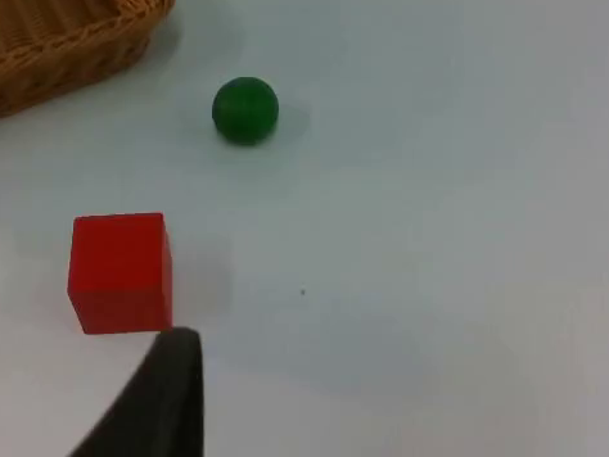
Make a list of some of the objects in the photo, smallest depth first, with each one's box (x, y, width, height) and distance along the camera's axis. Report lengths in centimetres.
- red cube: [68, 213, 104, 121]; 40.0 cm
- green ball: [212, 77, 67, 68]; 49.2 cm

